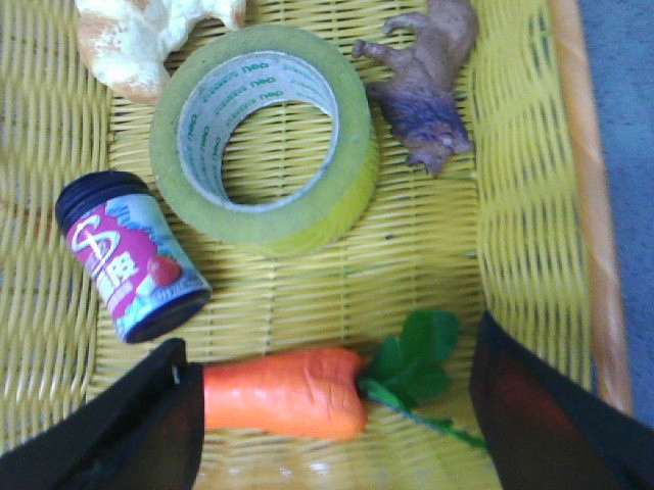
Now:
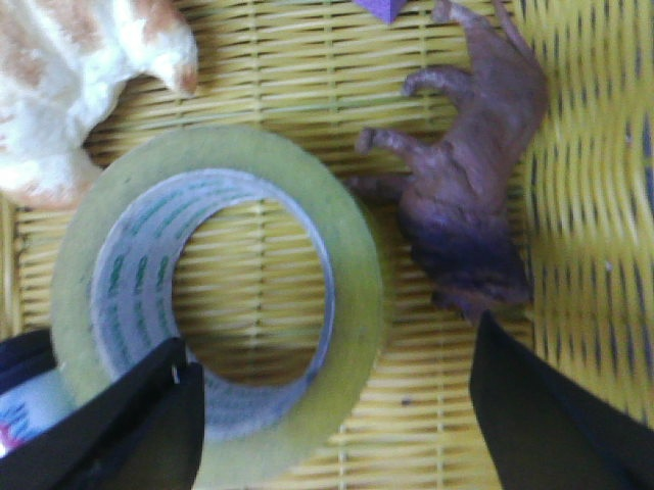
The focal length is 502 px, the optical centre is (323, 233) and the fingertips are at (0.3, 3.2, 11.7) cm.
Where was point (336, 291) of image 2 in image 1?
[339, 115]
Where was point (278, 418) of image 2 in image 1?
[301, 194]
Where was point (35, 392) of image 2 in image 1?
[134, 201]
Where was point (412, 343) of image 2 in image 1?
[391, 197]
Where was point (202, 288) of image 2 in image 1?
[241, 166]
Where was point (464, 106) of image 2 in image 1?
[423, 31]
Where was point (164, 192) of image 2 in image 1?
[227, 69]
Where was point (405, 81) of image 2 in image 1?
[385, 23]
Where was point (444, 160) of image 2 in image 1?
[410, 57]
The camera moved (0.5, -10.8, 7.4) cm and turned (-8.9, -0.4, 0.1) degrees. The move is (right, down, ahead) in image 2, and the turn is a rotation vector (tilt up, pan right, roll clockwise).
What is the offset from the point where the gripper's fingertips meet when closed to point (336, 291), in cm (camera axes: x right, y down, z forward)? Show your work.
In image 1: (339, 115)
Lens distortion: small
Without the rotation = (339, 115) rotated by (8.9, 0.4, -0.1) degrees = (343, 29)
Shift in y = 29 - 291 = -262 px
Pixels from centre = 29 - 233 = -204 px
Depth = (focal length * move down - pixels from centre * move ahead) / shift = (502 * (-10.8) - (-204) * 7.4) / (-262) = (-5421.6 - (-1509.6)) / (-262) = -3912 / (-262) = 14.9 cm
Right of the camera = (x - centre x) * depth / focal length = (336 - 323) * 14.9 / 502 = 0.4 cm
Down from the camera = (y - centre y) * depth / focal length = (291 - 233) * 14.9 / 502 = 1.7 cm
From the fingertips = (right, down, depth) - fingertips = (0.4, 1.7, 14.9) - (0.3, 3.2, 11.7) = (0.1, -1.5, 3.2) cm
Is that point where the fingertips would close? no
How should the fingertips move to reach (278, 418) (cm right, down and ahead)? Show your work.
In image 1: (301, 194)
Lens distortion: small
Without the rotation = (301, 194) rotated by (8.9, 0.4, -0.1) degrees = (304, 114)
Shift in y = 114 - 418 = -304 px
Pixels from centre = 114 - 233 = -119 px
Depth = (focal length * move down - pixels from centre * move ahead) / shift = (502 * (-10.8) - (-119) * 7.4) / (-304) = (-5421.6 - (-880.6)) / (-304) = -4541 / (-304) = 14.9 cm
Right of the camera = (x - centre x) * depth / focal length = (278 - 323) * 14.9 / 502 = -1.3 cm
Down from the camera = (y - centre y) * depth / focal length = (418 - 233) * 14.9 / 502 = 5.5 cm
From the fingertips = (right, down, depth) - fingertips = (-1.3, 5.5, 14.9) - (0.3, 3.2, 11.7) = (-1.6, 2.3, 3.2) cm
Is that point where the fingertips would close? no
